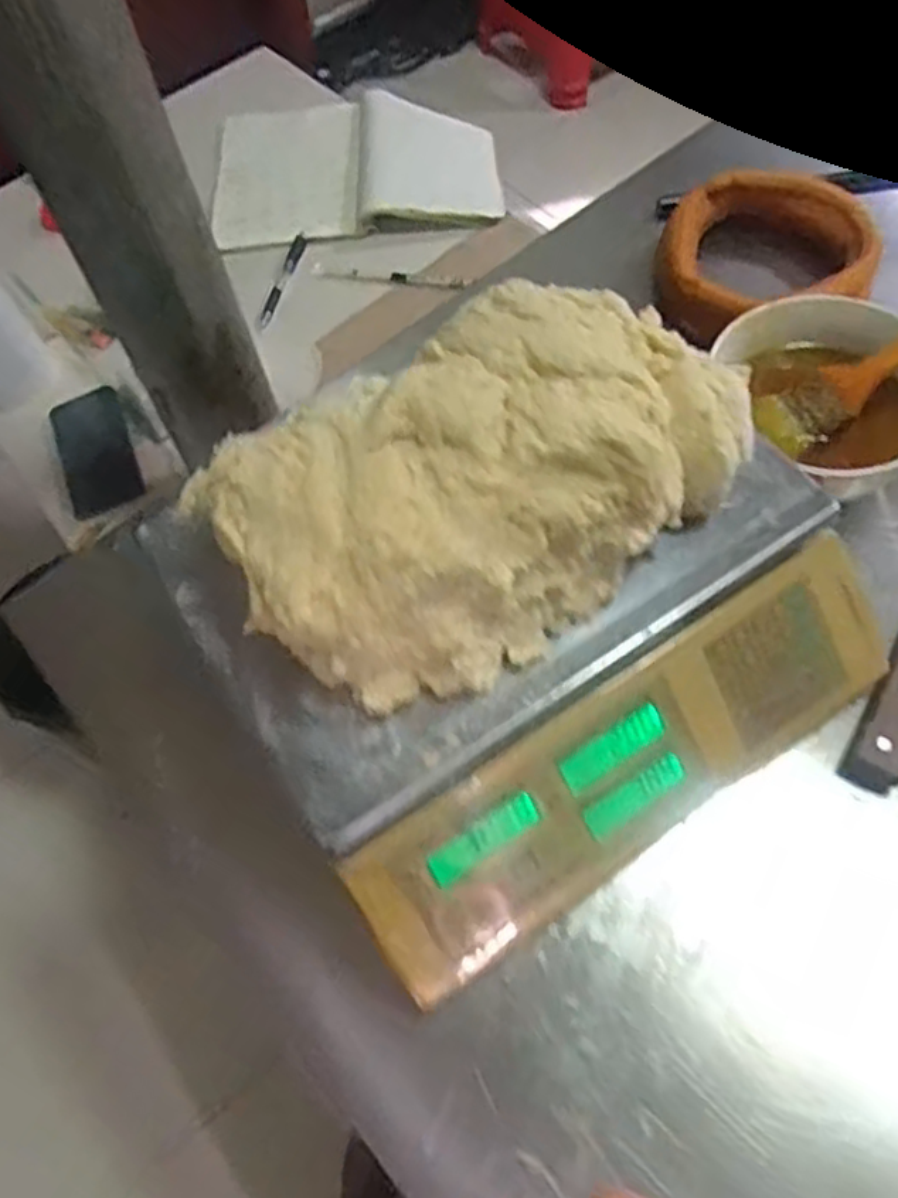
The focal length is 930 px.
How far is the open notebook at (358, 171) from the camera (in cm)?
112.3
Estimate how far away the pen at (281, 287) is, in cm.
107.7
